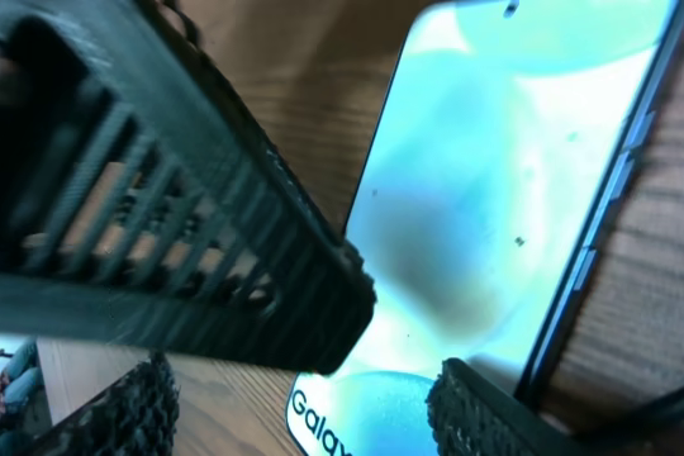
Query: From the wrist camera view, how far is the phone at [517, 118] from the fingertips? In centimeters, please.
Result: 8.2
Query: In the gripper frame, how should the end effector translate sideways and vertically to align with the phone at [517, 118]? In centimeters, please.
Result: right by 5.2, up by 5.3
